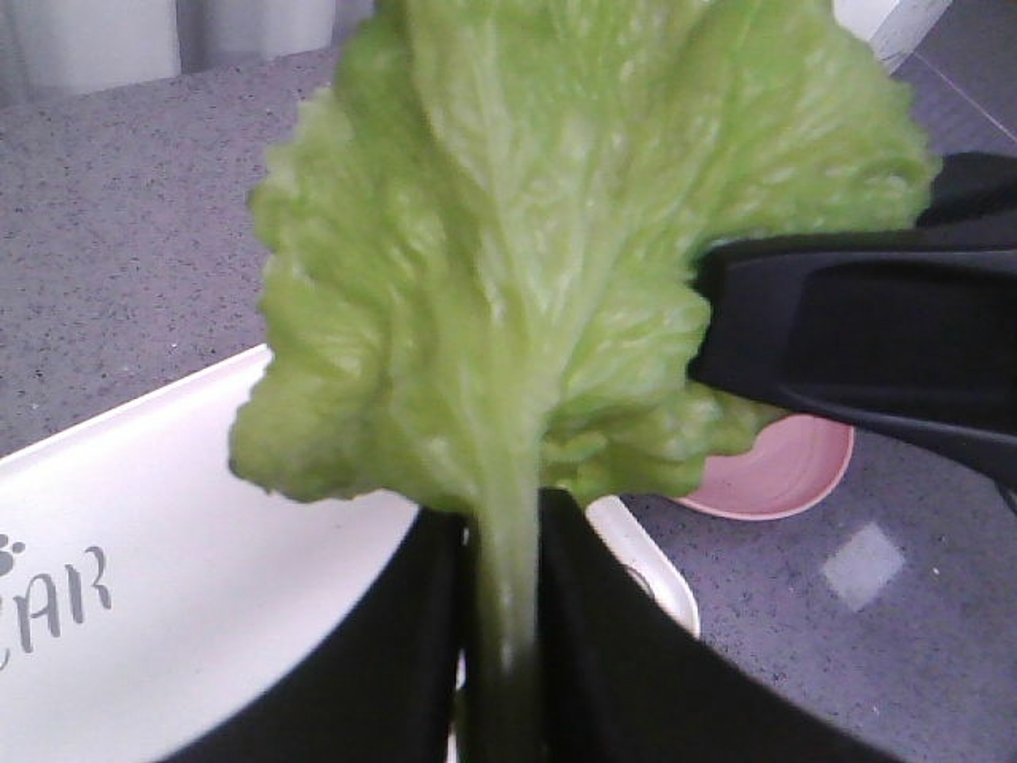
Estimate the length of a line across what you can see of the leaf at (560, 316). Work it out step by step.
Actual size ≈ 9.1 cm
Edges: (298, 131), (747, 448)
Size in pixels = √((747 − 298)² + (448 − 131)²) = 550 px
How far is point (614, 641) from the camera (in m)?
0.077
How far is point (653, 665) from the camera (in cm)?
7.3
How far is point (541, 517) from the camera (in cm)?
10.4
